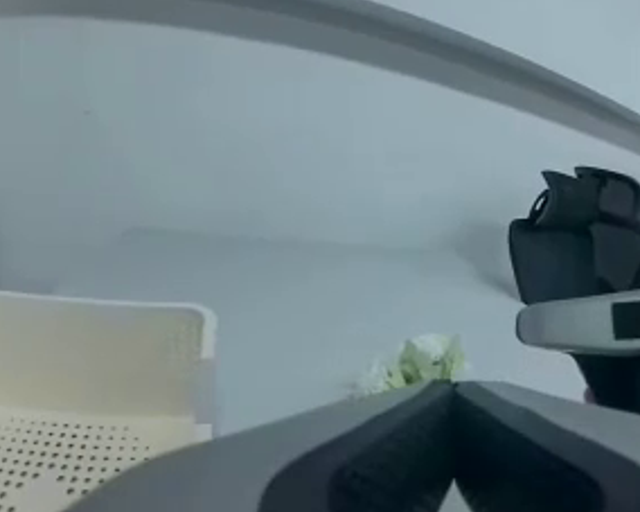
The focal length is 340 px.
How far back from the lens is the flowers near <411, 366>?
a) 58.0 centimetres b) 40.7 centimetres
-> b)
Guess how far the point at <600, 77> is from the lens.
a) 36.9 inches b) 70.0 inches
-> a)
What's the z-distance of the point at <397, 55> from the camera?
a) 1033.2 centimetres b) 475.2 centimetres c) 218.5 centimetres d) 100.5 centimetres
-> d)
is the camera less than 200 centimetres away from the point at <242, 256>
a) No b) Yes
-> b)
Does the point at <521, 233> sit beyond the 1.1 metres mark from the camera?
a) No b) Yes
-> a)
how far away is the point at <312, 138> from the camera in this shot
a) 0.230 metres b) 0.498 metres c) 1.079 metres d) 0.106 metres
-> c)
